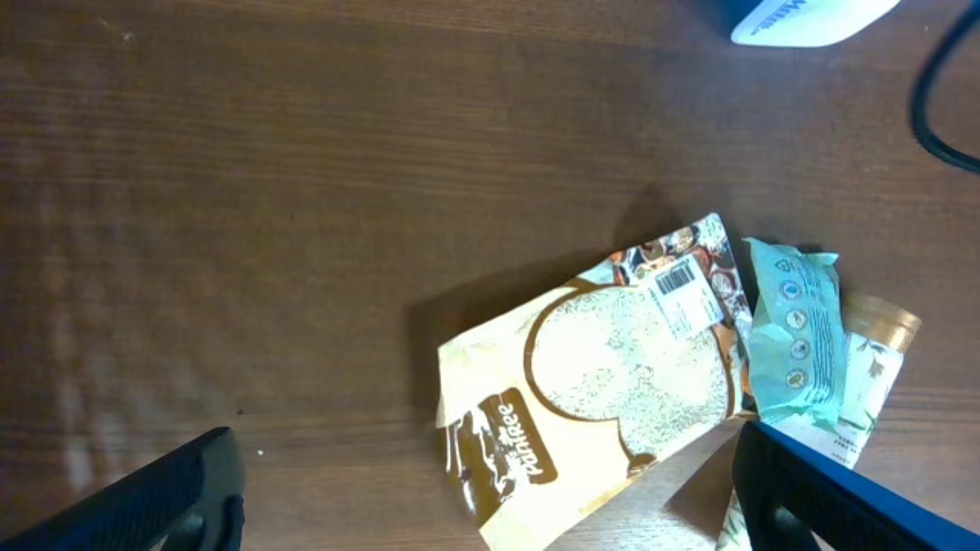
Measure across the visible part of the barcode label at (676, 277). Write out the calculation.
Actual span ≈ 2.4 cm
Edge pixels: (659, 286), (692, 270)
Span in pixels = √((692 − 659)² + (286 − 270)²) = 37 px
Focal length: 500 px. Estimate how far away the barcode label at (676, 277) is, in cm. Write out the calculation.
Distance = focal length × actual span ÷ span in pixels = 500 × 2.4 ÷ 37 = 32.4 cm
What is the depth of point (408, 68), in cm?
31.4
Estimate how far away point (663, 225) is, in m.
0.345
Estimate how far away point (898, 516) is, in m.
0.064
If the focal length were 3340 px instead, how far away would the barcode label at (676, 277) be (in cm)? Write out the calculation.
Distance = focal length × actual span ÷ span in pixels = 3340 × 2.4 ÷ 37 = 216.6 cm
